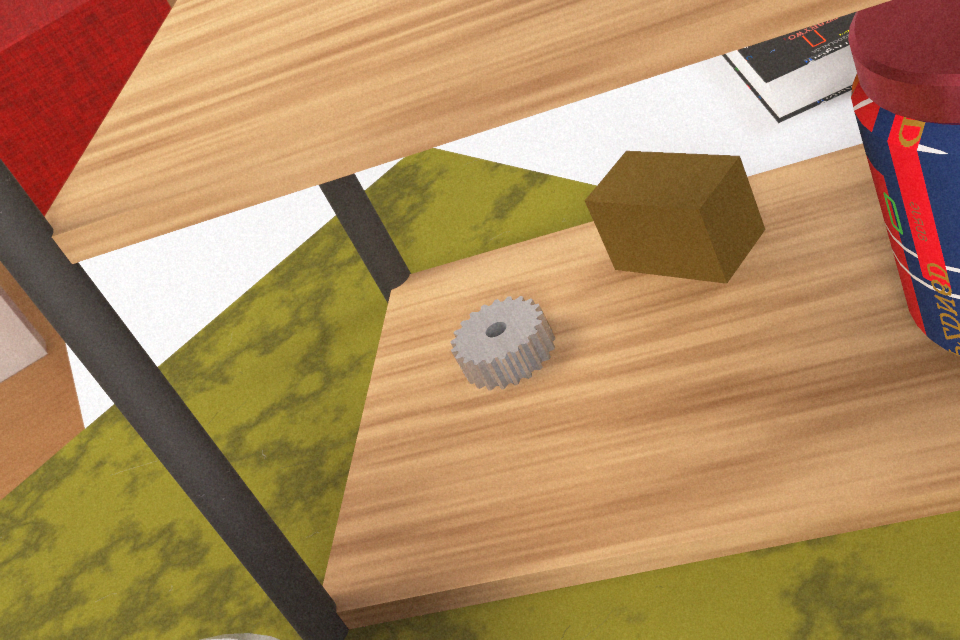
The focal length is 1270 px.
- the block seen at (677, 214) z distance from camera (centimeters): 43.2
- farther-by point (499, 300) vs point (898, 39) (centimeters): 16.5
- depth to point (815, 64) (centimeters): 51.2
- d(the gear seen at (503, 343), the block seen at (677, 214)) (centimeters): 7.5
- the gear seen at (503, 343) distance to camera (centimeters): 44.7
